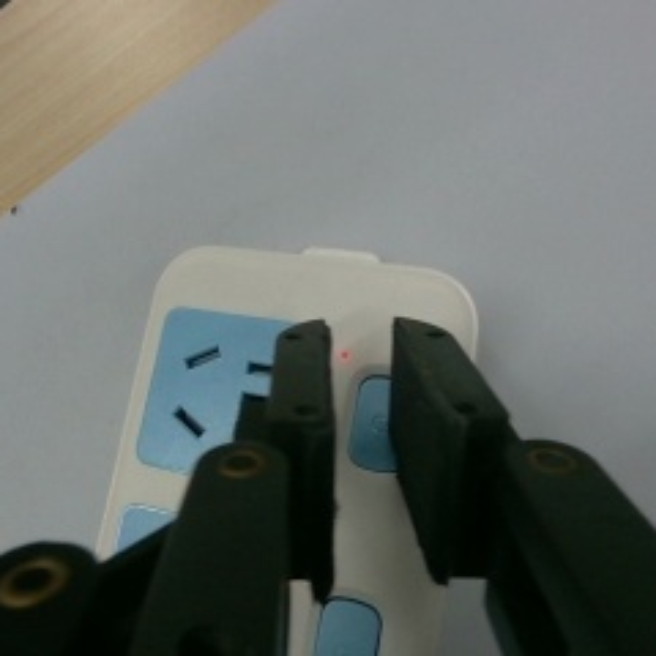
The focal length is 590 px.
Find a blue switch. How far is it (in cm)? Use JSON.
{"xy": [370, 446], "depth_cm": 11.5}
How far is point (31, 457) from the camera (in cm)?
16.4
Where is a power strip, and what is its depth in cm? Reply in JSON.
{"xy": [233, 293], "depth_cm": 12.9}
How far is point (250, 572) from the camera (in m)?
0.054
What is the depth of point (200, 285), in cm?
13.1
